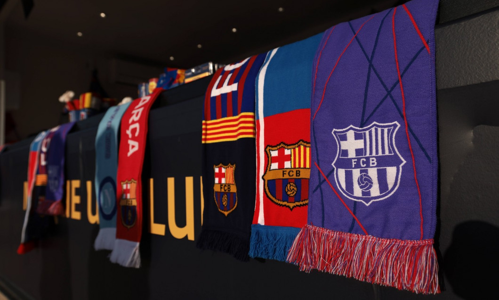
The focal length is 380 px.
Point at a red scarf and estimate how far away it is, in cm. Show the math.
Location: (131, 181)
Opposite edges: (124, 265), (139, 98)
Apparent span = sqrt((139 - 124)^2 + (265 - 98)^2) = 168 px
True span ≈ 38.6 cm
Distance = focal length * true span / apparent span = 380 * 38.6 / 168 = 87.3 cm
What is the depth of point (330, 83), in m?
0.53
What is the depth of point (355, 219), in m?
0.49
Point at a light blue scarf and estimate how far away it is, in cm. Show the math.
Location: (108, 175)
Opposite edges: (104, 248), (110, 107)
Apparent span = sqrt((110 - 104)^2 + (248 - 107)^2) = 141 px
True span ≈ 35.8 cm
Distance = focal length * true span / apparent span = 380 * 35.8 / 141 = 96.5 cm
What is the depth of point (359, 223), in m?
0.49
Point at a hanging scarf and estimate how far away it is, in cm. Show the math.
Location: (283, 148)
Opposite edges: (273, 258), (291, 44)
Apparent span = sqrt((291 - 273)^2 + (258 - 44)^2) = 215 px
True span ≈ 32.7 cm
Distance = focal length * true span / apparent span = 380 * 32.7 / 215 = 57.8 cm
